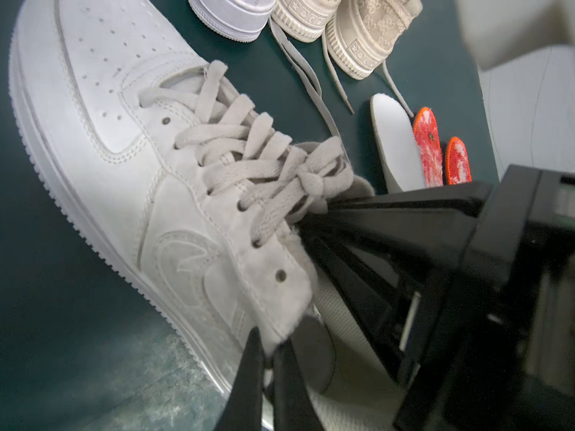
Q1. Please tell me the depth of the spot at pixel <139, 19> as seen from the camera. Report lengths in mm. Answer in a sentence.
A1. From where the picture was taken, the spot at pixel <139, 19> is about 116 mm away.

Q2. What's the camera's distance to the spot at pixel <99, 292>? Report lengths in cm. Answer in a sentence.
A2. The z-distance from the camera to the spot at pixel <99, 292> is 13.6 cm.

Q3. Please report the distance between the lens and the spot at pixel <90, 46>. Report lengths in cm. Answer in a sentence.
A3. In camera coordinates, the spot at pixel <90, 46> has a depth of 10.1 cm.

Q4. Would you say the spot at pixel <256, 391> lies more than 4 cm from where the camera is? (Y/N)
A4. Y

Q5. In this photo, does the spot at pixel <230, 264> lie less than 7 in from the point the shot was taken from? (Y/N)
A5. Y

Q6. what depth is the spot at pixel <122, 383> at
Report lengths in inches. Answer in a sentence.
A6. The spot at pixel <122, 383> is at a depth of 5.4 in.

